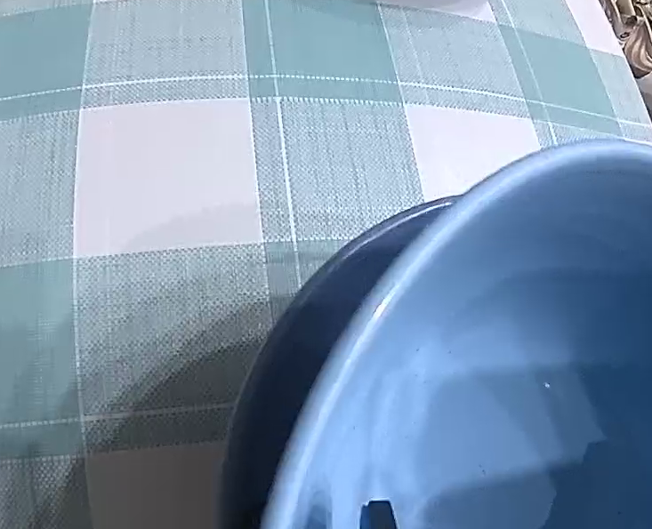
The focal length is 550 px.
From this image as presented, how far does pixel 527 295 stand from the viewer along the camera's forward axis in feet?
0.452

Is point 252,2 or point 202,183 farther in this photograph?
point 252,2

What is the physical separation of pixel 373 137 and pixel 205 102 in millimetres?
77

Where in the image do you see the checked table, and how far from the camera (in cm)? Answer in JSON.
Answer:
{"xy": [60, 53], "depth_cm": 22.8}

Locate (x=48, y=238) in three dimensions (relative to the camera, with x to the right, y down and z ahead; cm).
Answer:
(-11.0, -1.4, 19.9)

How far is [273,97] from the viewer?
0.800 feet

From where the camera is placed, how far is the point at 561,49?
0.311m

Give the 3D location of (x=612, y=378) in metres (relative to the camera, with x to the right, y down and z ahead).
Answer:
(0.089, 0.032, 0.151)

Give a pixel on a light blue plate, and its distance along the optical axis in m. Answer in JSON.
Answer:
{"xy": [550, 364], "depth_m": 0.150}

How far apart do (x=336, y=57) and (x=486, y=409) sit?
0.618 ft

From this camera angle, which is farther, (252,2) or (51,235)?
(252,2)

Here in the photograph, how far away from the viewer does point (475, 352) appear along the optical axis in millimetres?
143

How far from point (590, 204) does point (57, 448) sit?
0.187m

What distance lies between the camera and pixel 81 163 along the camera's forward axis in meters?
0.213

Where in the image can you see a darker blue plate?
(309, 338)

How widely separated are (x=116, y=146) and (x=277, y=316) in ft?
0.331

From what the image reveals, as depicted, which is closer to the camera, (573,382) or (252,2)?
(573,382)

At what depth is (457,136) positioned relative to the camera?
26.1 centimetres

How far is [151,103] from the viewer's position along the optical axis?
22.9cm

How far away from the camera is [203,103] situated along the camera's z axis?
235 mm
